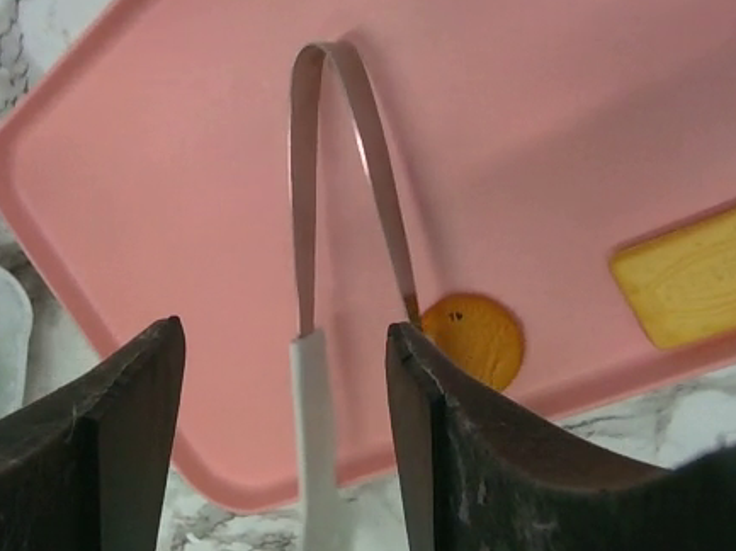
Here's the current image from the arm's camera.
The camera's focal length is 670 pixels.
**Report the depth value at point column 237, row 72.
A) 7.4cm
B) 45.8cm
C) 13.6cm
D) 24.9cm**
D

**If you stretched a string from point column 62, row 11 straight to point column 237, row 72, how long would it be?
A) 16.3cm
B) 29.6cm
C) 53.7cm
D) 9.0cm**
D

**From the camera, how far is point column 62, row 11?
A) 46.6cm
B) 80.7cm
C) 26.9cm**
C

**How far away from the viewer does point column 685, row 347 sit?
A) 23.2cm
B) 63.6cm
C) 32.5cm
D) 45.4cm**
A

